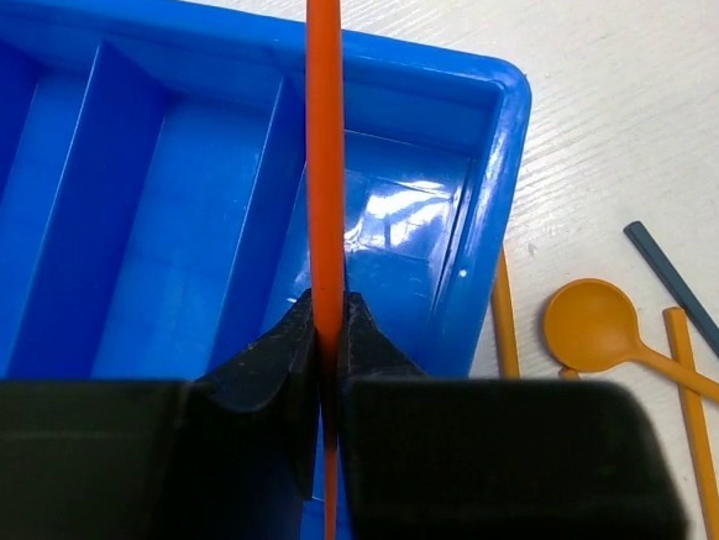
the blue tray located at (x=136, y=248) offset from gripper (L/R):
Left by 10.8cm
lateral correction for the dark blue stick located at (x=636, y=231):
Right by 13.6cm
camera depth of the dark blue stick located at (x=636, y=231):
22.1cm
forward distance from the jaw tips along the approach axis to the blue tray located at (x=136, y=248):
7.7cm
